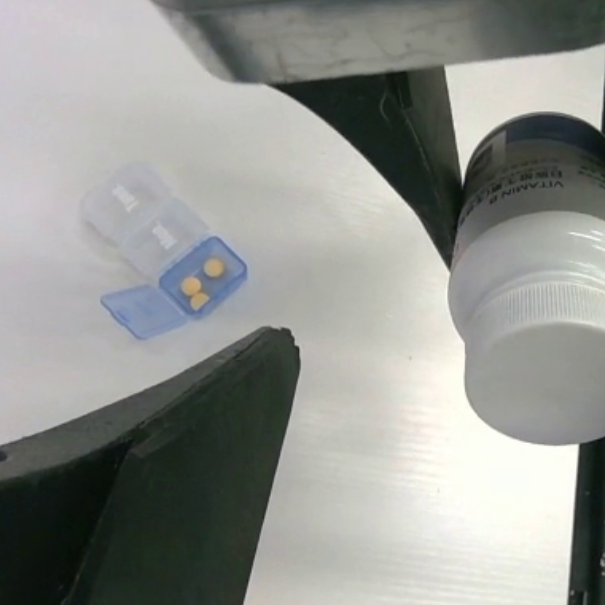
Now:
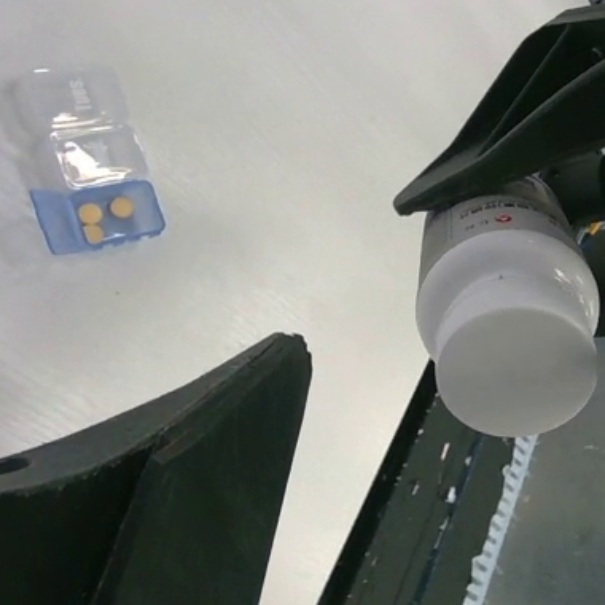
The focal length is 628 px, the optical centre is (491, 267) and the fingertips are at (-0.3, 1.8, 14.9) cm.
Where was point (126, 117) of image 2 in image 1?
[170, 192]
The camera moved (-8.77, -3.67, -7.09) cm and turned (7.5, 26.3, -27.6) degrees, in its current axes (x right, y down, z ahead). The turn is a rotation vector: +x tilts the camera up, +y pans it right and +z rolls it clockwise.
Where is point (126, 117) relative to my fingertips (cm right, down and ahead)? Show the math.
Match in image 1: (170, 192)
Lens distortion: small
Corrected for the turn = (170, 192) rotated by (-7.5, -26.3, 27.6) degrees = (-217, -25)
Parallax in x = -217 − 126 = -343 px
Pixels from centre = -217 − 491 = -708 px
Depth = (focal length × move right − pixels from centre × move ahead) ÷ parallax = (628 × (-8.77) − (-708) × (-7.09)) ÷ (-343) = (-5507.56 − 5019.72) ÷ (-343) = -10527.28 ÷ (-343) = 30.7 cm
Right of the camera ≈ -18.1 cm
Down from the camera ≈ -7.4 cm
From the fingertips = (right, down, depth) − fingertips = (-18.1, -7.4, 30.7) − (-0.3, 1.8, 14.9) = (-17.8, -9.2, 15.8) cm
Is that point where the fingertips would close? no
